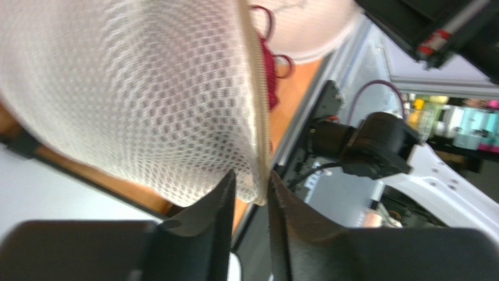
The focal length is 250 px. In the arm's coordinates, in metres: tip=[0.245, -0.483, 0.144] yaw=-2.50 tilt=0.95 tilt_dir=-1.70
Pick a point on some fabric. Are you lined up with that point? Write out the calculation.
Fabric: at (130, 82)
Spot straight below the gripper: (155, 137)
Offset right in the picture ≈ -0.055 m
Offset up in the picture ≈ 0.053 m
Picture right, in the arm's axes = (cos(yaw), sin(yaw)) = (cos(-2.50), sin(-2.50)) = (-0.801, -0.598)
Picture up, in the arm's axes = (-sin(yaw), cos(yaw)) = (0.598, -0.801)
Move = offset right * picture right + offset up * picture up = -0.055 * (-0.801, -0.598) + 0.053 * (0.598, -0.801) = (0.076, -0.010) m
Goal = tip + move = (0.245, -0.483) + (0.076, -0.010) = (0.321, -0.493) m
Distance to move = sqrt(0.076^2 + (-0.010)^2) = 0.077 m
Lined up (within 0.02 m)? 0.077 >= 0.02, so no
